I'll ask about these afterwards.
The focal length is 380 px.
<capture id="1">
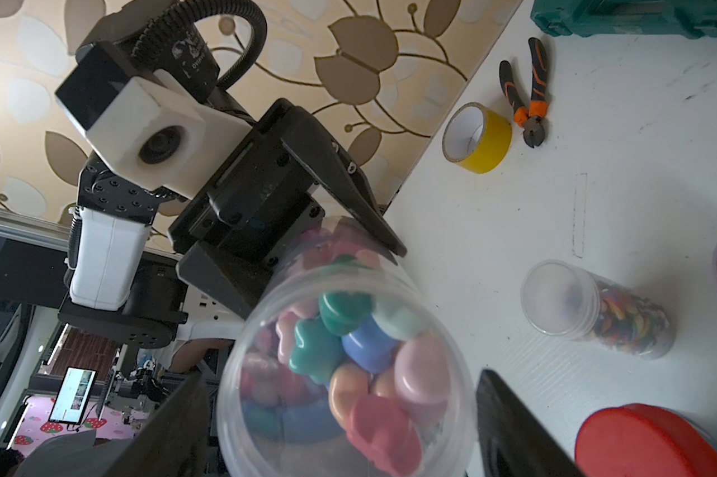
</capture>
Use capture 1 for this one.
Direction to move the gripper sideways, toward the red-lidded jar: right.
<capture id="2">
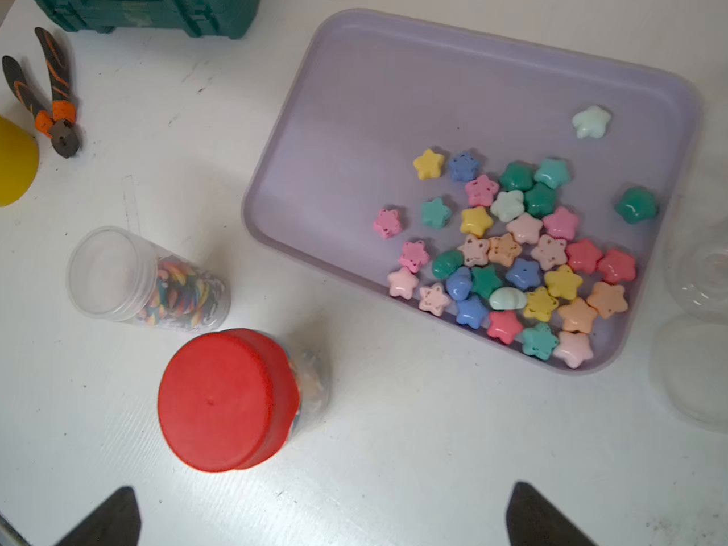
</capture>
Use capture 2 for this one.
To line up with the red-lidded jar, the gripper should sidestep left.
